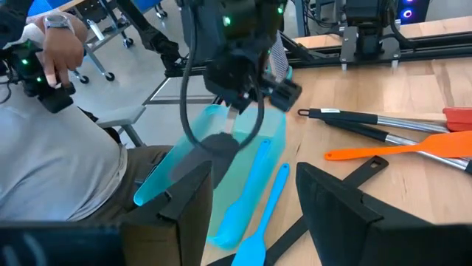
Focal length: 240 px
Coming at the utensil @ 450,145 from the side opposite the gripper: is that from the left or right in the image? right
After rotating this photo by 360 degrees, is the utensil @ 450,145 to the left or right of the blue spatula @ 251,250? right
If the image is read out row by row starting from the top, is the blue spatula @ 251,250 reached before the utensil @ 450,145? no
